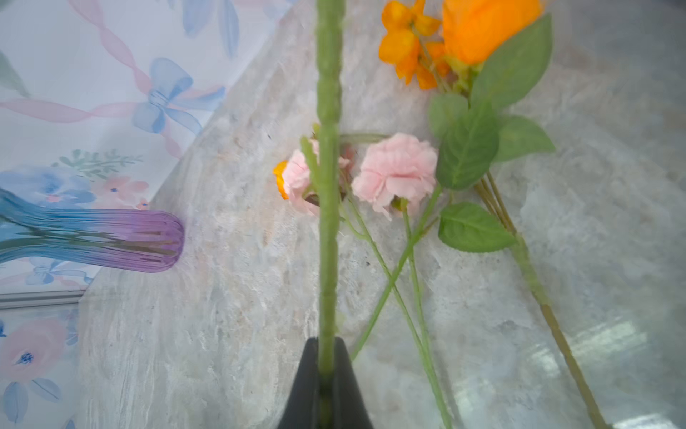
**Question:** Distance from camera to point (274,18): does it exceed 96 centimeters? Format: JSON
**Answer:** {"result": false}

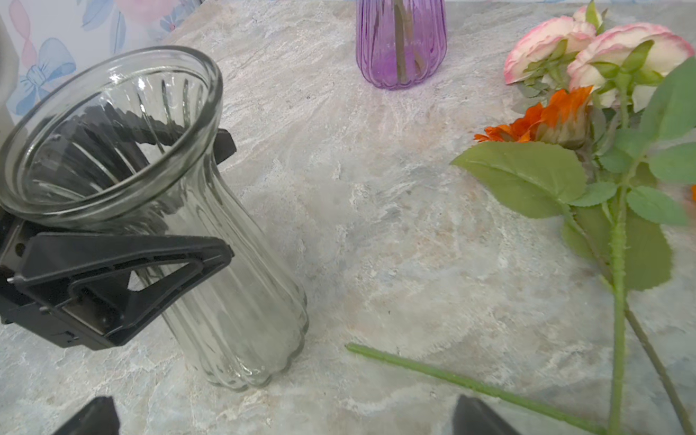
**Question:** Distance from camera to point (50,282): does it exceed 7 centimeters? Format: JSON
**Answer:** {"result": true}

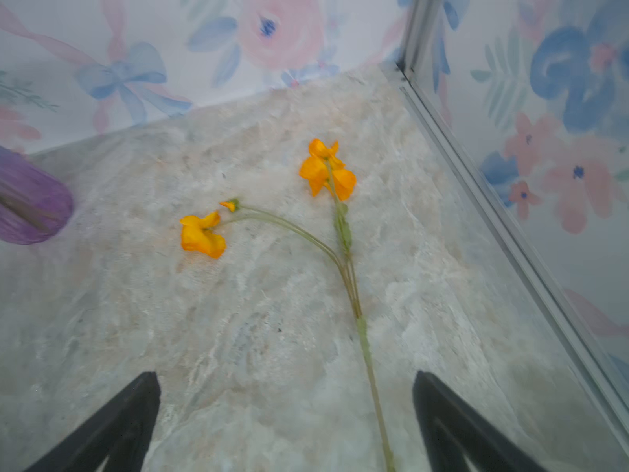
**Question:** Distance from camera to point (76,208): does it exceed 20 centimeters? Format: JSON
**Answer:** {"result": true}

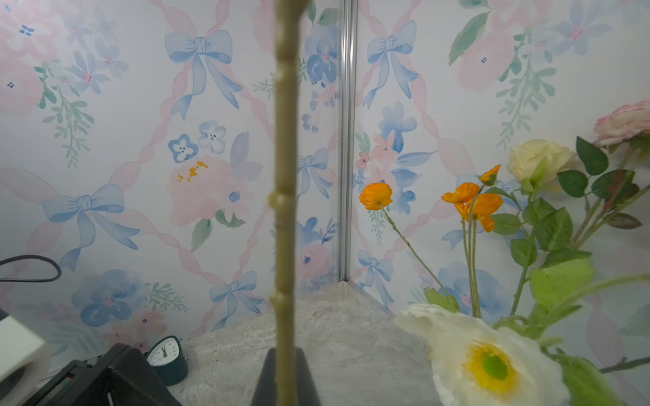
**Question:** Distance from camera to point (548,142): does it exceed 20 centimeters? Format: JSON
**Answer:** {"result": true}

